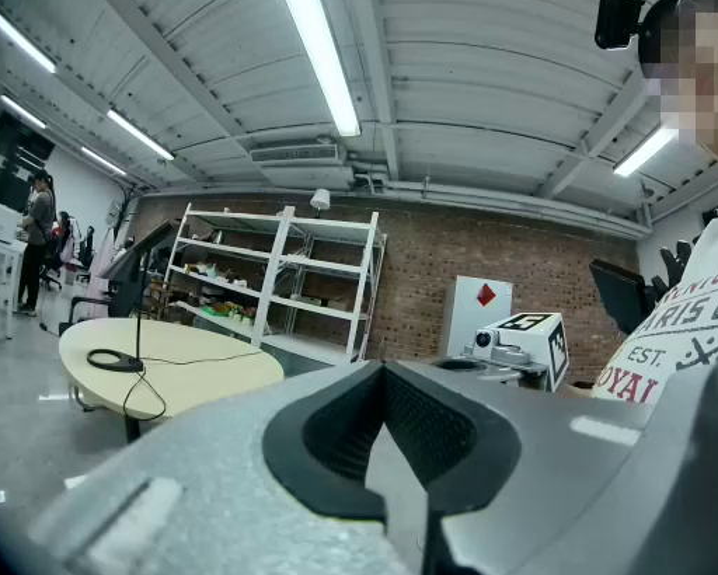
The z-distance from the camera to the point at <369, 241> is 6.0 feet.
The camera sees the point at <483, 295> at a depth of 5.2 feet.
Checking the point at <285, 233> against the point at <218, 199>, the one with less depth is the point at <285, 233>.
